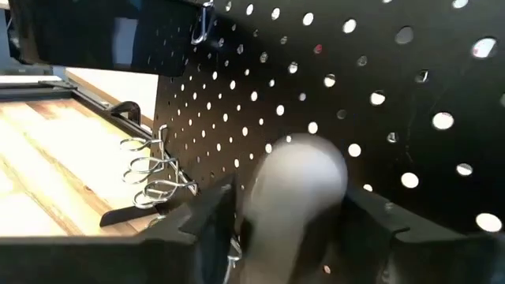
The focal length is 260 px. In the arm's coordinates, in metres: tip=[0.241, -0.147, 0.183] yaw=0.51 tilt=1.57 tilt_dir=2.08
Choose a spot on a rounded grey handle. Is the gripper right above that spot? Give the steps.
Rounded grey handle: at (304, 177)
Going straight down, the gripper lands: below the picture
Error right in the picture ≈ 0.000 m
Error up in the picture ≈ -0.030 m, ignoring height (the point only appears above the landing spot because of the viewpoint)
Picture right, in the arm's axes = (cos(yaw), sin(yaw)) = (cos(0.51), sin(0.51)) = (0.873, 0.488)
Picture up, in the arm's axes = (-sin(yaw), cos(yaw)) = (-0.488, 0.873)
Move = error right · picture right + error up · picture up = 0.000 · (0.873, 0.488) + (-0.030) · (-0.488, 0.873) = (0.015, -0.026) m
Target = tip + move = (0.241, -0.147) + (0.015, -0.026) = (0.256, -0.173) m
Distance to move = √(0.015² + (-0.026)²) = 0.030 m
Lined up (within 0.02 m)? 0.030 ≥ 0.02, so no
